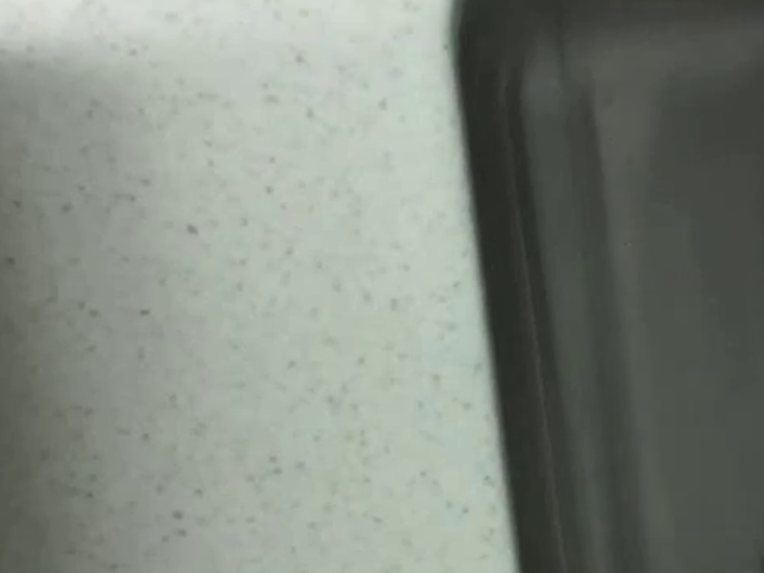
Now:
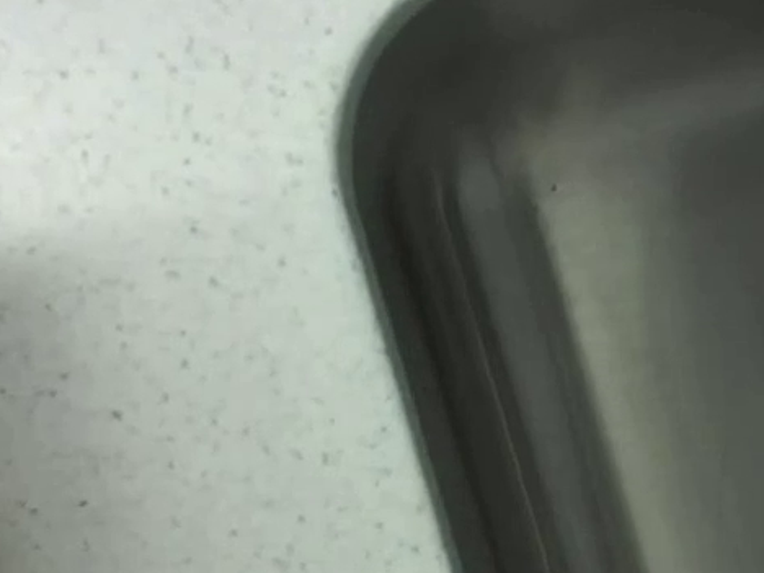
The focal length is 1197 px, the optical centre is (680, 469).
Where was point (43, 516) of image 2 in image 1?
[102, 319]
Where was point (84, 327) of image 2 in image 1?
[173, 137]
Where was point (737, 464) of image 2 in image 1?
[743, 398]
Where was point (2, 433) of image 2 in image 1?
[73, 230]
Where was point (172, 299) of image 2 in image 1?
[266, 124]
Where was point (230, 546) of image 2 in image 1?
[287, 376]
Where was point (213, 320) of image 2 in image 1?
[303, 152]
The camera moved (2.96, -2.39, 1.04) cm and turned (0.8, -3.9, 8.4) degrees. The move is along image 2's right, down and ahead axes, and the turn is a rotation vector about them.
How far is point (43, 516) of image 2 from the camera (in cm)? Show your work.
Same point in image 1: (102, 319)
Lens distortion: small
Without the rotation = (102, 319) rotated by (-0.8, 3.9, -8.4) degrees = (186, 418)
Disparity in x = 186 - 43 = 143 px
Pixels from centre = 186 - 680 = -494 px
Depth = (focal length * move right - pixels from centre * move ahead) / disparity = (1197 * 2.96 - (-494) * 1.04) / 143 = (3543.12 - (-513.76)) / 143 = 4056.88 / 143 = 28.4 cm
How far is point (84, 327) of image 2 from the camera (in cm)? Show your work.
Same point in image 1: (173, 137)
Lens distortion: small
Without the rotation = (173, 137) rotated by (-0.8, 3.9, -8.4) degrees = (228, 233)
Disparity in x = 228 - 84 = 144 px
Pixels from centre = 228 - 680 = -452 px
Depth = (focal length * move right - pixels from centre * move ahead) / disparity = (1197 * 2.96 - (-452) * 1.04) / 144 = (3543.12 - (-470.08)) / 144 = 4013.2 / 144 = 27.9 cm
